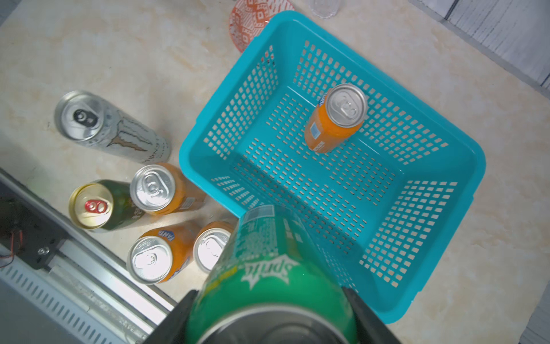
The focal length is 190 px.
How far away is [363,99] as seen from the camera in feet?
0.83

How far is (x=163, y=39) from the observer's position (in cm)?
37.1

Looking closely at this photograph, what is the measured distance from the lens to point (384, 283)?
0.27m

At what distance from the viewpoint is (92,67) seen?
365 mm

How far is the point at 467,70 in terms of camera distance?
14.92 inches

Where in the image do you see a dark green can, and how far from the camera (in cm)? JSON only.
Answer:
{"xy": [98, 206], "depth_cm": 23.1}

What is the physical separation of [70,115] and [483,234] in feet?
2.13

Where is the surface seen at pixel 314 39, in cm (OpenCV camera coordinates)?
(6.3, -19.1, 27.7)

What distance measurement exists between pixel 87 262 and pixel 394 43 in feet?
2.23

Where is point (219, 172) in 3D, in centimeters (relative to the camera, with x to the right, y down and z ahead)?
(-8.2, -1.3, 30.7)

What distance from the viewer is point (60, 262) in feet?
1.07

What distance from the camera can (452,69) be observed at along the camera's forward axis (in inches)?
14.90

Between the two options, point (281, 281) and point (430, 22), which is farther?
point (430, 22)

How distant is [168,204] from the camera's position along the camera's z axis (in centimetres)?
23.4

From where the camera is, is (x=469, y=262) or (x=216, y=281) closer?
(x=216, y=281)

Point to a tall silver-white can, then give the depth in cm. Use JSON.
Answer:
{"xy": [118, 132], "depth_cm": 22.8}

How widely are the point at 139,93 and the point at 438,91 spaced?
0.58 metres

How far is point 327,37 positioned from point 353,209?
0.26m

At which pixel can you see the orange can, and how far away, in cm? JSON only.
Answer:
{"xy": [335, 118], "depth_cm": 24.9}

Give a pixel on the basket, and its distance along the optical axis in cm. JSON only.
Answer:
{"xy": [464, 166], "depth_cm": 26.9}
